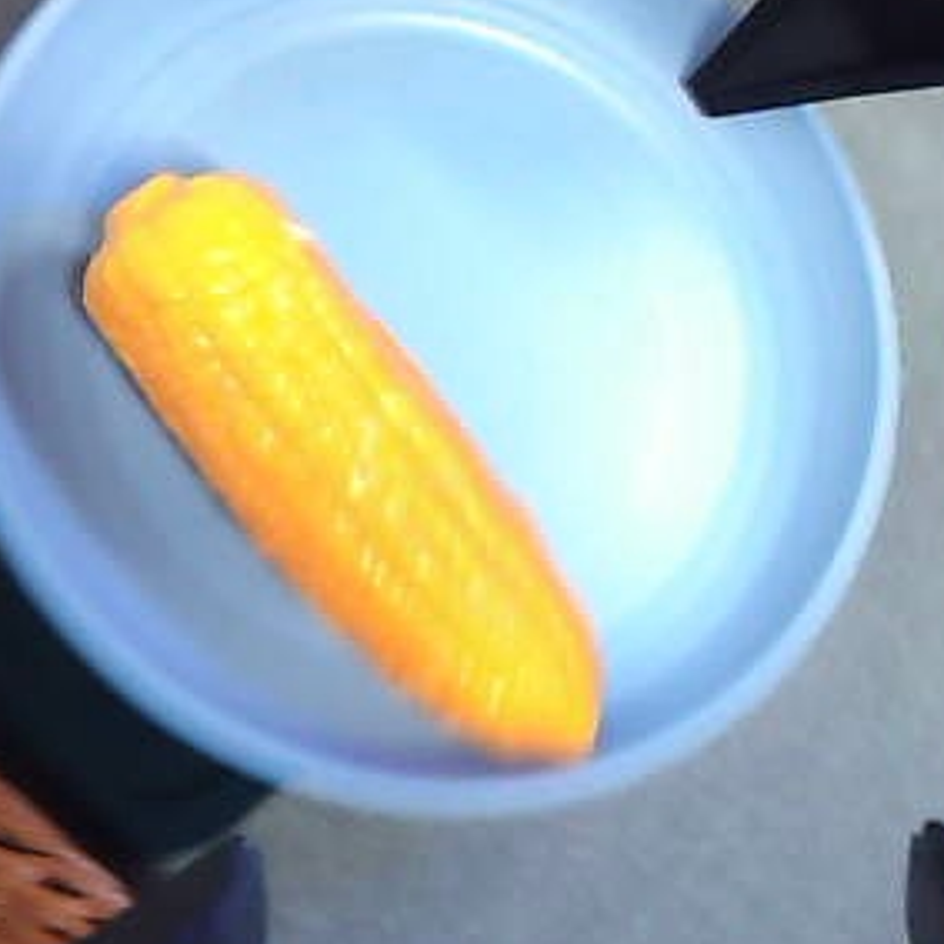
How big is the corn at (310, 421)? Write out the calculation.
True size ≈ 15.2 cm
Opposite edges: (133, 195), (574, 756)
Apparent size = √((574 − 133)² + (756 − 195)²) = 714 px
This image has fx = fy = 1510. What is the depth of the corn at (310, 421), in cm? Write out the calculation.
Depth = focal length × true size / apparent size = 1510 × 15.2 / 714 = 32.1 cm
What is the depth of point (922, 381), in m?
0.433
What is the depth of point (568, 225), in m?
0.377
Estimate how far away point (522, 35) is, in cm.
38.2
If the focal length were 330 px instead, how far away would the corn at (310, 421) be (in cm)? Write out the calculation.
Depth = focal length × true size / apparent size = 330 × 15.2 / 714 = 7.0 cm
